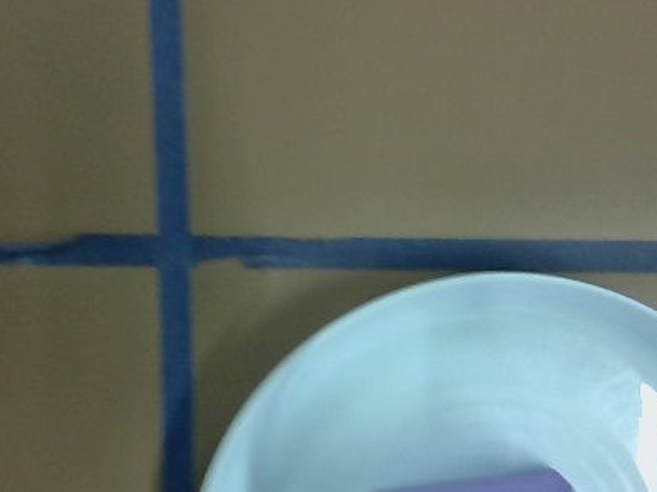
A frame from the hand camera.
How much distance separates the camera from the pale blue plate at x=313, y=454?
The pale blue plate at x=313, y=454 lies at roughly 250 millimeters from the camera.
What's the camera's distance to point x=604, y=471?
Measured from the camera, point x=604, y=471 is 256 millimeters away.
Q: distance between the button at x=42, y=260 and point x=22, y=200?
I can't see the button here.
